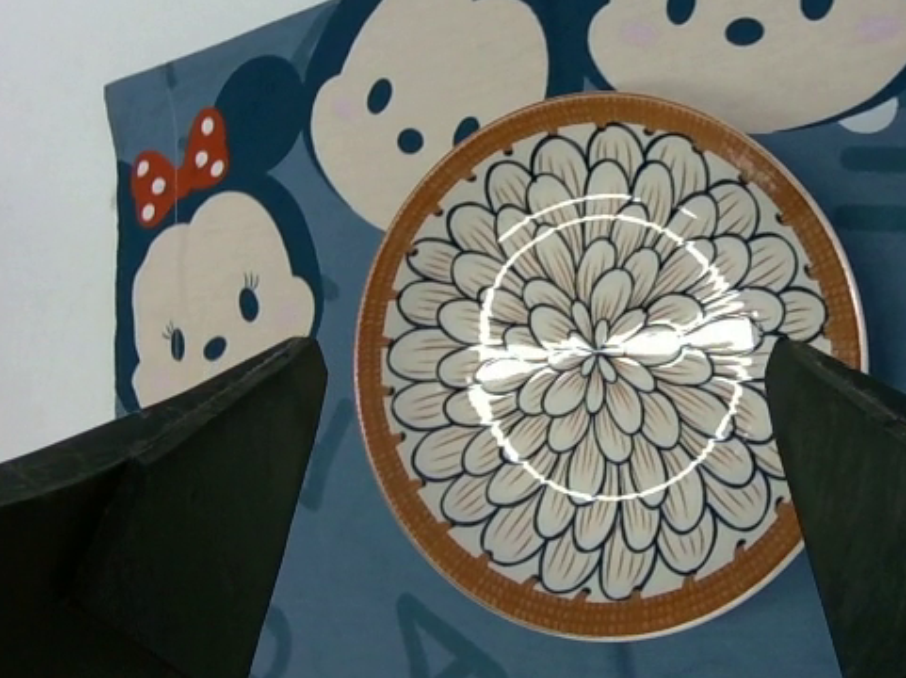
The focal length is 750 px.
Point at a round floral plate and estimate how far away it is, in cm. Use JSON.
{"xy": [586, 289], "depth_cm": 31.1}
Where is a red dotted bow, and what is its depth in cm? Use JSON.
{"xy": [159, 185], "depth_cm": 44.2}
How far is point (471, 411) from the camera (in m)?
0.323
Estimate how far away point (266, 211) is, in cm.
40.2
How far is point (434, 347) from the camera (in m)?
0.330
